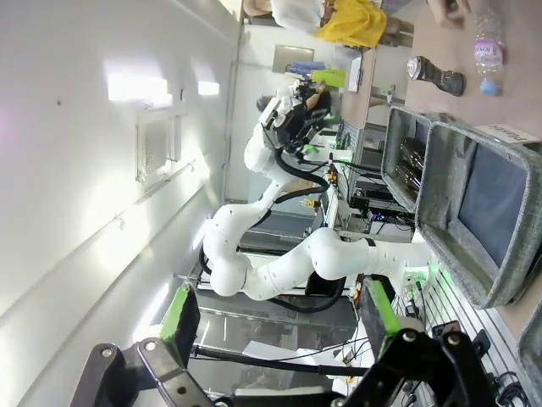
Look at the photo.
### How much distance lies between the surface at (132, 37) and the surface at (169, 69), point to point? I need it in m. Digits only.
0.79

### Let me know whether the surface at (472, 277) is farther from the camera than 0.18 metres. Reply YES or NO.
YES

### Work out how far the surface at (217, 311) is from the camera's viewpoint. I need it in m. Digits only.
3.77

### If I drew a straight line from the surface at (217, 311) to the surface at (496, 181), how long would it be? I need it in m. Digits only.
3.78

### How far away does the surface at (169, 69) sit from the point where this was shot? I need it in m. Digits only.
3.00

